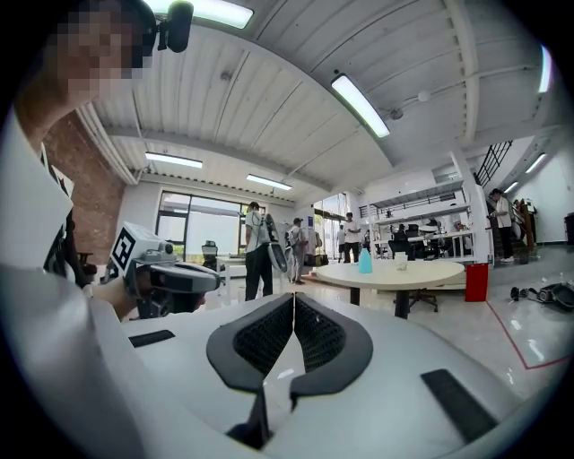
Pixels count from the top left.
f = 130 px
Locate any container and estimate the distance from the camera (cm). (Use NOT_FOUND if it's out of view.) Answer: column 366, row 262, 72 cm
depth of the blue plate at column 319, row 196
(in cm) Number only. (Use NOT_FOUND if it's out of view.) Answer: NOT_FOUND
